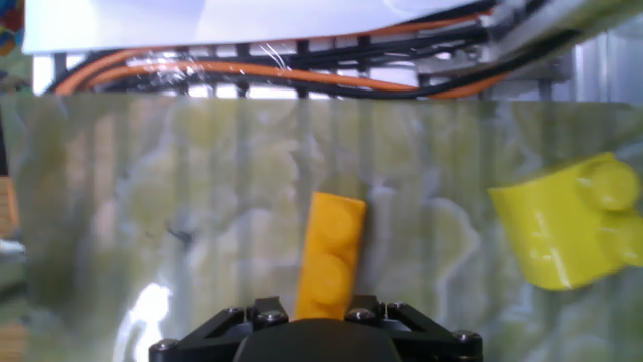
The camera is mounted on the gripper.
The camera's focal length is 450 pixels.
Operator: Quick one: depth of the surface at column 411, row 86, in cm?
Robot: 29.5 centimeters.
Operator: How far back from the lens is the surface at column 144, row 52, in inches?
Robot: Depth: 11.5 inches.
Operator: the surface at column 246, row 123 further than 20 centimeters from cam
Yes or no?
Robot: yes
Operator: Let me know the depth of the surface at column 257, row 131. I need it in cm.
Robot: 29.6 centimeters or so.
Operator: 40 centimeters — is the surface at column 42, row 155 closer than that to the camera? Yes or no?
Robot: yes
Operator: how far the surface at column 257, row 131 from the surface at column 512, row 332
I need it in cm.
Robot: It's about 21.0 centimeters.
